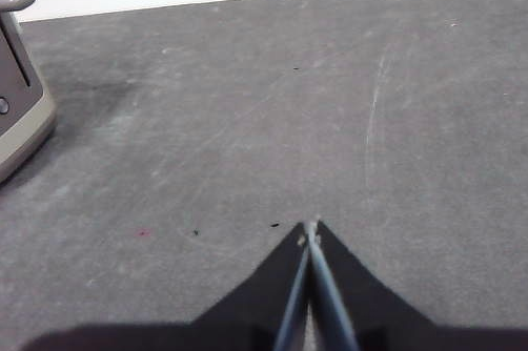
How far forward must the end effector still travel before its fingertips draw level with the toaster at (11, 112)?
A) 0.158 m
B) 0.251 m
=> B)
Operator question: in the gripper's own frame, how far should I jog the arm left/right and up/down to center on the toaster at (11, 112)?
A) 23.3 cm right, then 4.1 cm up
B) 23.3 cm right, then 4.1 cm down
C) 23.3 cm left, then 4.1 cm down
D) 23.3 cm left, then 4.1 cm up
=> C)
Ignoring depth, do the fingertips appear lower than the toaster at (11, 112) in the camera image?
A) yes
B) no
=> A)
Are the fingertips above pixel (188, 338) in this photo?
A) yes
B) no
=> A)
